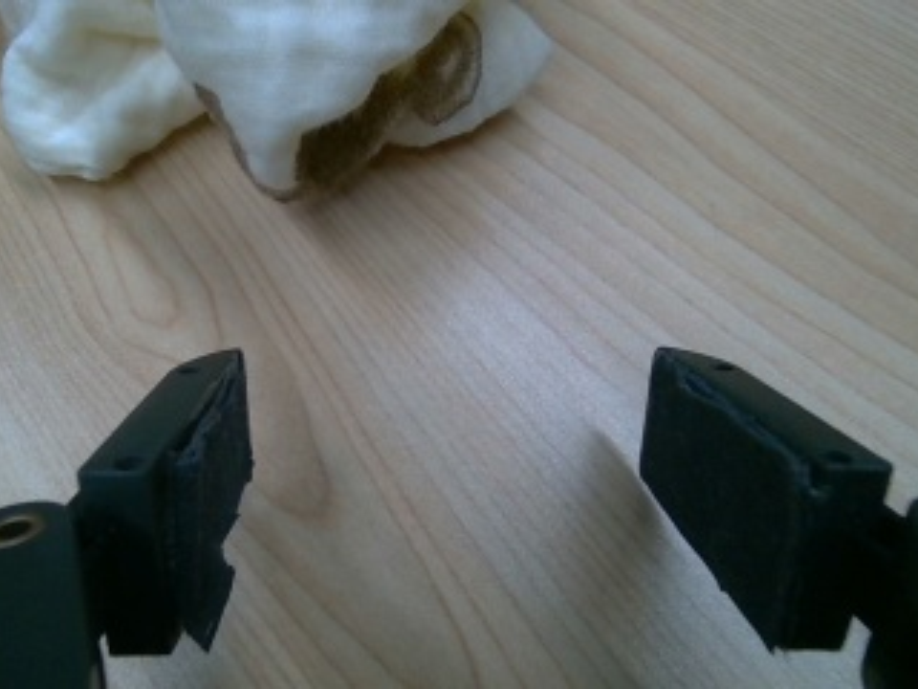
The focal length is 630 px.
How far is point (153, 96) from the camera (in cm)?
13.7
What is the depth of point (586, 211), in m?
0.134
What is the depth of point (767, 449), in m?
0.066
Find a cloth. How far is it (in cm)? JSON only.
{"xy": [256, 70], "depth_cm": 10.1}
